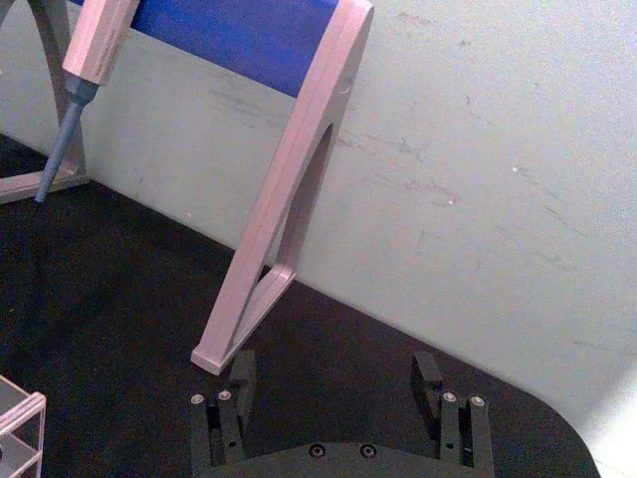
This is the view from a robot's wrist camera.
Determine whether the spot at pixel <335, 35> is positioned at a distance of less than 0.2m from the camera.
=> no
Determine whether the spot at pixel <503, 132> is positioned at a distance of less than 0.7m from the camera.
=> yes
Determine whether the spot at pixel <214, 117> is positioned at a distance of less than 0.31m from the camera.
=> no
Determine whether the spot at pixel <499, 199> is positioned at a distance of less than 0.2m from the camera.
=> no
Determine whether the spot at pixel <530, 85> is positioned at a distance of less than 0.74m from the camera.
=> yes
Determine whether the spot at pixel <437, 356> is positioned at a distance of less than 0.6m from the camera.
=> yes
